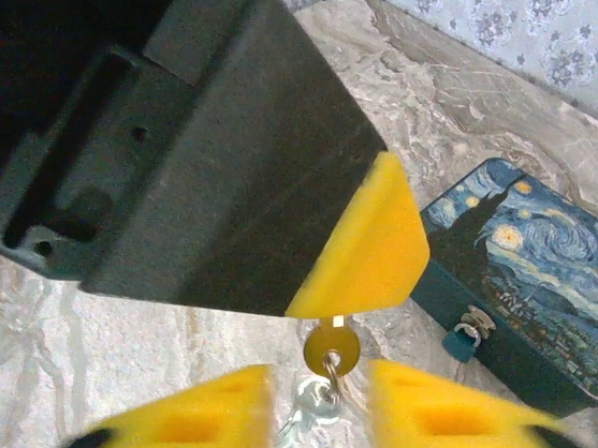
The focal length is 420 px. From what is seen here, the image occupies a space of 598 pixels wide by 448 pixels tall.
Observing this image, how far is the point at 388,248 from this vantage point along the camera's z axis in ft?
0.273

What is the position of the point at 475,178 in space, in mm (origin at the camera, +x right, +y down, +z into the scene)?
(149, -39, 349)

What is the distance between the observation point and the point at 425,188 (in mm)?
442

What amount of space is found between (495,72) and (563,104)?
0.317 feet

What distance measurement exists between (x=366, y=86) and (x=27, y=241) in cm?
52.6

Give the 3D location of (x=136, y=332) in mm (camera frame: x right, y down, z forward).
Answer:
(-140, 94, 366)

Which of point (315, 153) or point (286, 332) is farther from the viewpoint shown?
point (286, 332)

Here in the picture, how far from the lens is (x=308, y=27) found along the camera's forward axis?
63.7 cm

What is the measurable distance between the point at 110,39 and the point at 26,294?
405mm

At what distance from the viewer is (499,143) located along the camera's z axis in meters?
0.475

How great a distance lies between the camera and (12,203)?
69 millimetres

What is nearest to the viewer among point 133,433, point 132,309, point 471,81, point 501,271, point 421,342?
point 133,433

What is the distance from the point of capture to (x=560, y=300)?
281mm

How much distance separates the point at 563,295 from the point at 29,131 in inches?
12.58

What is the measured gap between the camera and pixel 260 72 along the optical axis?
0.067 m

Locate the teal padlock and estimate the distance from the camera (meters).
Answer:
(464,342), 0.318 meters

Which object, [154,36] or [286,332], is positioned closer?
[154,36]

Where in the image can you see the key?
(319, 398)

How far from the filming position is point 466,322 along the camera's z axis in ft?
1.021
